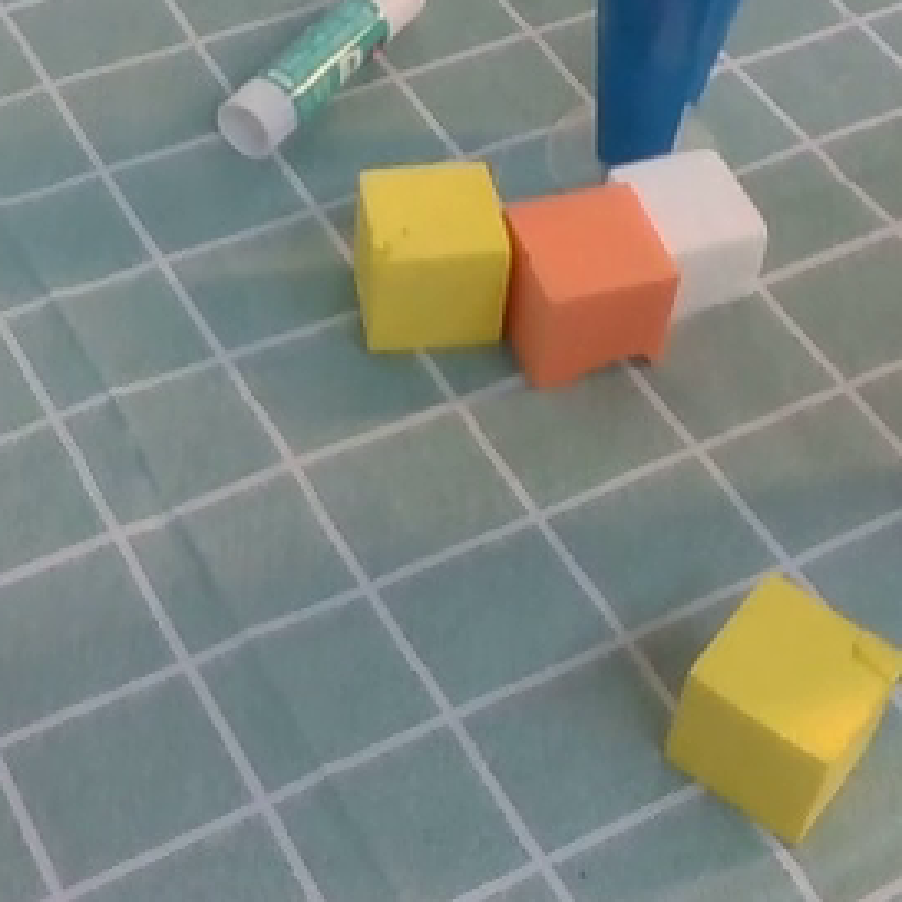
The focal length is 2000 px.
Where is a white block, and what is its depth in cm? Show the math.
Pixel: (698, 209)
Edges: (665, 155), (733, 299)
Size in the image = sqrt((733 - 665)^2 + (299 - 155)^2) = 159 px
True size: about 4.3 cm
Distance from the camera = focal length * true size / size in the image = 2000 * 4.3 / 159 = 54.1 cm
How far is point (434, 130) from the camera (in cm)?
59.7
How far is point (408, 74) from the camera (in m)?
0.613
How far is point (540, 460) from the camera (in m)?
0.513
